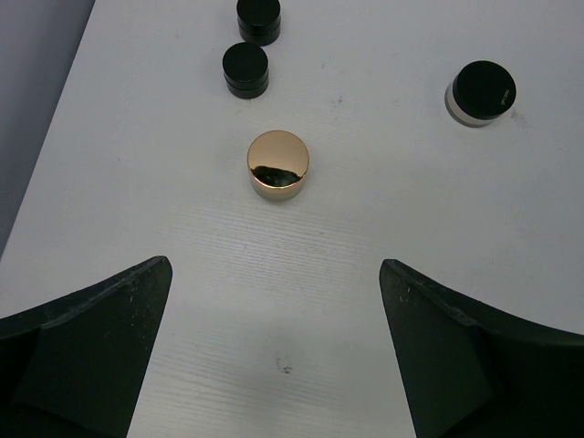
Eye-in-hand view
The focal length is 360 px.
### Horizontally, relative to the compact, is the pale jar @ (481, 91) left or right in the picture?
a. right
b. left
a.

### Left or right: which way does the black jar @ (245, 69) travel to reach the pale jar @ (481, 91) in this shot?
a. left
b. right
b.

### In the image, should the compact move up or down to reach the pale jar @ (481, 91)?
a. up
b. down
a.

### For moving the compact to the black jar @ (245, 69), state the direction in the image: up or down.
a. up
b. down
a.

